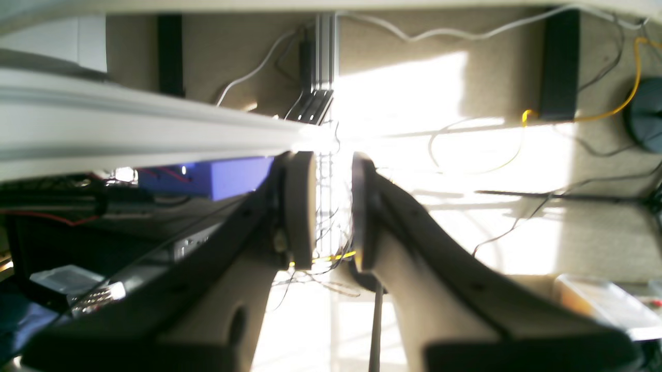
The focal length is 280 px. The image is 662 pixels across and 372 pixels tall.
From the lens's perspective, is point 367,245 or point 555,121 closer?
point 367,245

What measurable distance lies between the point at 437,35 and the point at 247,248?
2.948ft

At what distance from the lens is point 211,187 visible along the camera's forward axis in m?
0.284

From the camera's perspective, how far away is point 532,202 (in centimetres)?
80.5

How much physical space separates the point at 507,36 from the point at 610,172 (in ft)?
1.515

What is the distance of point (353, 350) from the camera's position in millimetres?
969

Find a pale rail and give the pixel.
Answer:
[155, 139]

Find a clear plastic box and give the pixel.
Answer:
(600,305)

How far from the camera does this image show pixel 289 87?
803mm

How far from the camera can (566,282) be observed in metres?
0.793

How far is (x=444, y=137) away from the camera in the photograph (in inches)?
32.52

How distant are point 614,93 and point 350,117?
697 mm

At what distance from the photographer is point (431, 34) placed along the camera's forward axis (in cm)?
78.9

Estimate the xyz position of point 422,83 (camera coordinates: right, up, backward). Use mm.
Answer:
(263, 295, -815)

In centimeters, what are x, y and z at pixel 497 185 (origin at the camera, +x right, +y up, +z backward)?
(48.1, 0.2, -81.8)

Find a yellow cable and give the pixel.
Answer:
(612, 112)

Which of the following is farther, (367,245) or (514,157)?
(514,157)

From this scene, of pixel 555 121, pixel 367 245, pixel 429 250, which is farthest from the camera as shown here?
pixel 555 121

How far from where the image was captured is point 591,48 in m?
0.724

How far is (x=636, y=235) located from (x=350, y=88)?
2.950 feet
